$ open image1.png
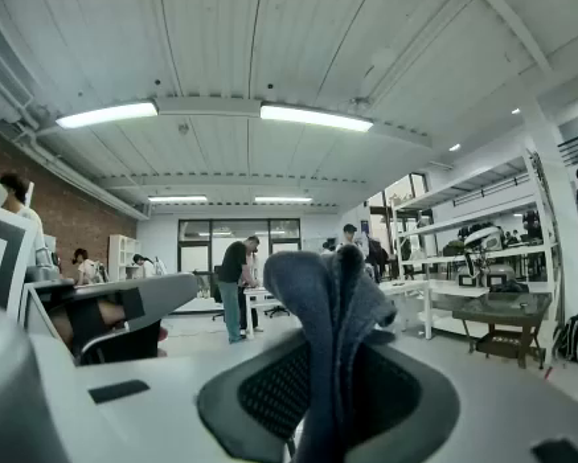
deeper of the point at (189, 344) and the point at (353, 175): The point at (353, 175)
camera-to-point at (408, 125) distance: 2.26 metres
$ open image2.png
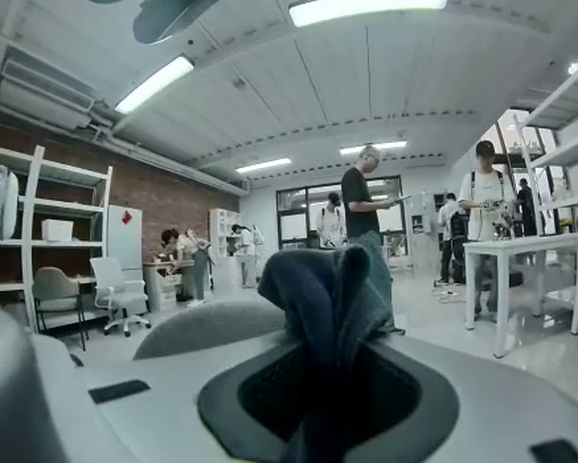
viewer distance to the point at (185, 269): 3.48 metres
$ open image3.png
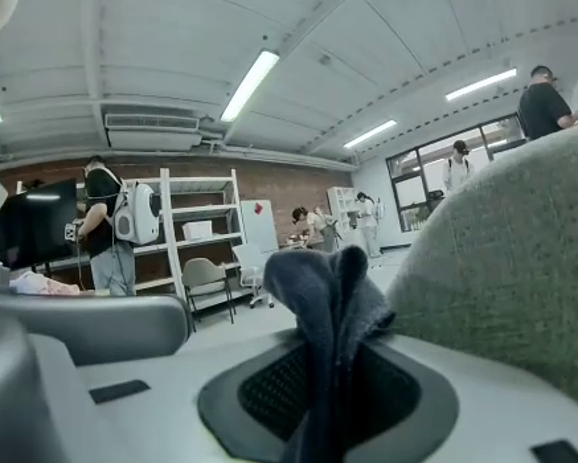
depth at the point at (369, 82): 2.45 metres
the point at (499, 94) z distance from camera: 2.13 metres
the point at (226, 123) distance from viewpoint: 3.15 metres
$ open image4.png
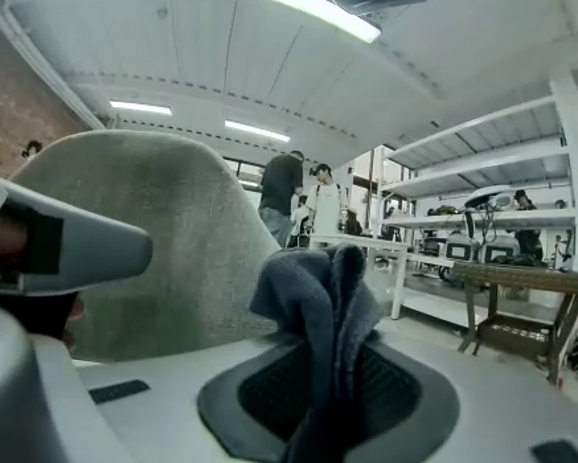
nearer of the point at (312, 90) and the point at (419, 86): The point at (419, 86)
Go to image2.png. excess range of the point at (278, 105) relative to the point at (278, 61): 0.81 metres
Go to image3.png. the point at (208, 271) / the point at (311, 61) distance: 2.78 metres
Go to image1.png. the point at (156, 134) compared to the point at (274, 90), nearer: The point at (274, 90)
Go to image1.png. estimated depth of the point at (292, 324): 3.60 metres
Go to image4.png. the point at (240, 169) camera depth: 5.28 metres
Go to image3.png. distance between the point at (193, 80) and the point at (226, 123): 1.06 metres
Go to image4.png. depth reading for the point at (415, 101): 2.38 metres
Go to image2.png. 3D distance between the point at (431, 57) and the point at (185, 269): 4.80 metres
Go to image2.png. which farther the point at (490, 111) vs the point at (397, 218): The point at (397, 218)
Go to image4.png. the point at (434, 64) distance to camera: 1.59 metres
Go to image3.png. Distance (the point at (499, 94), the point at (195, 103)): 5.62 metres
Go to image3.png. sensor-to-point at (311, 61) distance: 2.06 metres
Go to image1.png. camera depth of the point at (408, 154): 3.01 metres
